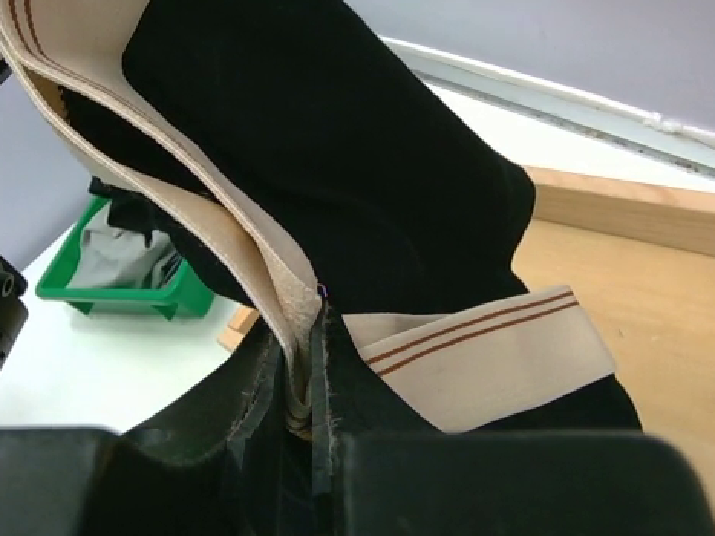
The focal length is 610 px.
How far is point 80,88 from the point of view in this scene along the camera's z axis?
11.3 centimetres

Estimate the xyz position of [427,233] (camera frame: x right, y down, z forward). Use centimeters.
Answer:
(2.1, -1.0, 18.3)

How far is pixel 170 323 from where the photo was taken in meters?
0.64

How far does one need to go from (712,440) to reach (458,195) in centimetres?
26.7

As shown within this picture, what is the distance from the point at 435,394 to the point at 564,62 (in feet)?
1.62

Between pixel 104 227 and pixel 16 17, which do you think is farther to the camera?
pixel 104 227

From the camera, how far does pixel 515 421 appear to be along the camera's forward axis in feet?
0.55

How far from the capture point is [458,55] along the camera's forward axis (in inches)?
26.96

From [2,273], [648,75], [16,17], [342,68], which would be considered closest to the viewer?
[16,17]

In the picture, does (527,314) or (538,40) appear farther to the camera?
(538,40)

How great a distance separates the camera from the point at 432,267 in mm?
185

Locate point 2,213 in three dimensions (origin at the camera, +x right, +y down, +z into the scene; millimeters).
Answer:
(-515, -78, 842)

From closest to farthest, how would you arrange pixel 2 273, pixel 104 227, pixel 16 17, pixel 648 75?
pixel 16 17
pixel 2 273
pixel 648 75
pixel 104 227

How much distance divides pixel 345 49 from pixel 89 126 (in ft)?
0.21

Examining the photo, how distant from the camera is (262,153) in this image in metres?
0.15

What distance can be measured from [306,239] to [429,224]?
0.04 meters

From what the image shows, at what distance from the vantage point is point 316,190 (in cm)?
15.9

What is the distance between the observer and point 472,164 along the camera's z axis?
18.3 cm

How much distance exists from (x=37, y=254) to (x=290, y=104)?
884mm

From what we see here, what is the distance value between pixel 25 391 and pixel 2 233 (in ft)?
0.94

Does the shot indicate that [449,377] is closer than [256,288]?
No

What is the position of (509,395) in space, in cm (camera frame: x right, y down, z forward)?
(4.1, 3.5, 17.0)

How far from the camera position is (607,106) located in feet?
1.81
